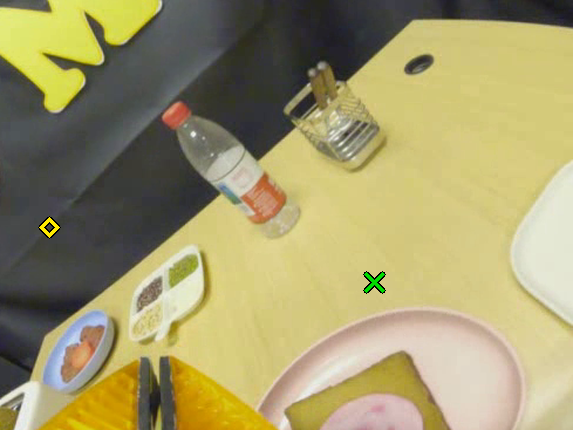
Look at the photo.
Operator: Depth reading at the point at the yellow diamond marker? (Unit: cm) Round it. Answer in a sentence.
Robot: Measured from the camera, the point at the yellow diamond marker is 73cm away.
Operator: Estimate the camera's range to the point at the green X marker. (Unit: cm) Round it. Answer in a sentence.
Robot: The distance from the camera to the point at the green X marker comes out to 37cm.
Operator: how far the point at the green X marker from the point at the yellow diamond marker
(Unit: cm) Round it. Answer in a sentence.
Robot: In the real scene, the point at the green X marker and the point at the yellow diamond marker are separated by 71cm, point to point.
